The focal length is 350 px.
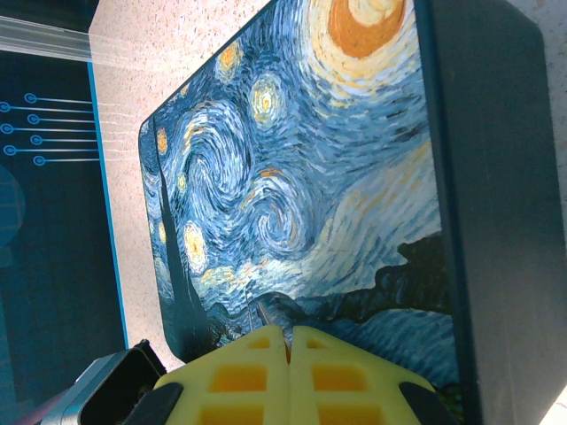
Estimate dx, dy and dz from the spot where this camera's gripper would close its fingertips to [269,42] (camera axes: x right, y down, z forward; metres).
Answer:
(-0.006, -0.082, 0.002)

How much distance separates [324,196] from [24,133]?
0.708 metres

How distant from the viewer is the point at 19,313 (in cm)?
58.6

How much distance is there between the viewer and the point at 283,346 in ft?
0.257

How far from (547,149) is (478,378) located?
74 millimetres

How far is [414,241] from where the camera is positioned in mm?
67

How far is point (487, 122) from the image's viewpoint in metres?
0.072

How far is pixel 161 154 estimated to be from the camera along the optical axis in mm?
166

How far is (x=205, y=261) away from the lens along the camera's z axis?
0.471 ft

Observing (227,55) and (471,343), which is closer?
(471,343)

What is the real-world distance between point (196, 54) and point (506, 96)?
26.6 cm

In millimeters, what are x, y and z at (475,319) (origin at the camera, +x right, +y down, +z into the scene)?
(35, 19, 63)

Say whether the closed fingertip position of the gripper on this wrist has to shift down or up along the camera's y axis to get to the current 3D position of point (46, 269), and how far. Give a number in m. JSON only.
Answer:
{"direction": "down", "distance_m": 0.061}

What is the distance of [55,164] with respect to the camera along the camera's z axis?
2.054 feet

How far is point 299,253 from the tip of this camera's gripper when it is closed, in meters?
0.025

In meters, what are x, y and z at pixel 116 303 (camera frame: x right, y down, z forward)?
(-0.332, 0.172, 0.679)

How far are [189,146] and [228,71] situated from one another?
0.039m

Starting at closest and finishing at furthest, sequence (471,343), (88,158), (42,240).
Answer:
(471,343) → (42,240) → (88,158)

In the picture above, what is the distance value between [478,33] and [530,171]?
38 mm

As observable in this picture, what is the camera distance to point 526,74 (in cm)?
9.1

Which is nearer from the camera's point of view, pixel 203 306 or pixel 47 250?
pixel 203 306

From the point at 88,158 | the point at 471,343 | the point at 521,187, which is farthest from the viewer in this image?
the point at 88,158

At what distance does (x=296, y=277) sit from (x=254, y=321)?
0.032 meters

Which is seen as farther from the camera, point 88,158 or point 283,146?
point 88,158

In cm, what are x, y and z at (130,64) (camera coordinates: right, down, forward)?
(-19.3, -19.0, 43.0)

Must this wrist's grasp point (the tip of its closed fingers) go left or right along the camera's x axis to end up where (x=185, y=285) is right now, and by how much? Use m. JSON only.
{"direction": "left", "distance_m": 0.048}

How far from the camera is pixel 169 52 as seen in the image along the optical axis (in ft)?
1.085
